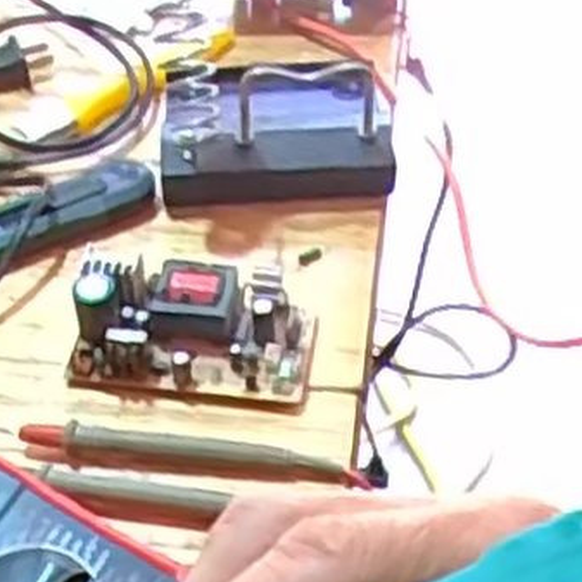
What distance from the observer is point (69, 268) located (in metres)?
0.530

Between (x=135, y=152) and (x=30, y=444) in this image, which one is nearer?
(x=30, y=444)

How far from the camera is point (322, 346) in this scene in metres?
0.506

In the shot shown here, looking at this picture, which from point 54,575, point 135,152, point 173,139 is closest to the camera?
point 54,575

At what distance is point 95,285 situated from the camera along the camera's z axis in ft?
1.552

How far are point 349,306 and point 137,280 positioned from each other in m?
0.093

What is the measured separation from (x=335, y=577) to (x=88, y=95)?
1.455 ft

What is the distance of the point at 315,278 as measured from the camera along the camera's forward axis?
1.729 ft

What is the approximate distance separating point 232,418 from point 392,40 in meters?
0.261

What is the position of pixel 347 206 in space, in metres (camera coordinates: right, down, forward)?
(0.026, -0.039, 0.558)

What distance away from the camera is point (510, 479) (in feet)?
3.793

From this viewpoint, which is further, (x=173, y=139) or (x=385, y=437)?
(x=385, y=437)

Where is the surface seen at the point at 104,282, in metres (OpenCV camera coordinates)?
(-0.075, -0.004, 0.475)

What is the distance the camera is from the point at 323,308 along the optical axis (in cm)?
51.8

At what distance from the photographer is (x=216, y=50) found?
657mm

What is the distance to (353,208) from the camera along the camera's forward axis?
557 mm

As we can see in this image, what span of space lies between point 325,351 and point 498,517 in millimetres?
265

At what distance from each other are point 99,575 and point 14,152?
0.256 m

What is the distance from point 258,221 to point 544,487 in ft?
2.222

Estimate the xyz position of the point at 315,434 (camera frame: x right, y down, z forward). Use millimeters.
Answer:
(9, 57, 472)

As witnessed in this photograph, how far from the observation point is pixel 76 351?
0.484m

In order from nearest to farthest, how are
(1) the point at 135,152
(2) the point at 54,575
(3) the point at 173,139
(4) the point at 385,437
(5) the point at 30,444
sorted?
1. (2) the point at 54,575
2. (5) the point at 30,444
3. (3) the point at 173,139
4. (1) the point at 135,152
5. (4) the point at 385,437

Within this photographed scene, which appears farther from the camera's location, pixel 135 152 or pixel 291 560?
pixel 135 152
